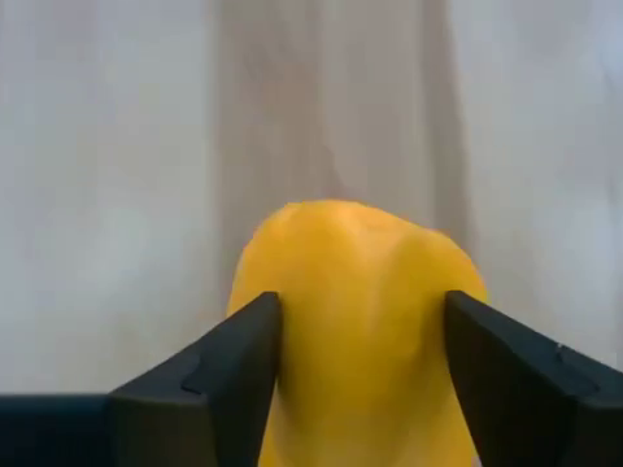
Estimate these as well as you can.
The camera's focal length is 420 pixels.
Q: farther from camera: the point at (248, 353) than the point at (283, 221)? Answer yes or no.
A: no
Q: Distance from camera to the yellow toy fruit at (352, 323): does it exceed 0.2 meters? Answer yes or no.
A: no
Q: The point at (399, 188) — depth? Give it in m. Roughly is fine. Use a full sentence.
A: The point at (399, 188) has a depth from the camera of 0.16 meters.
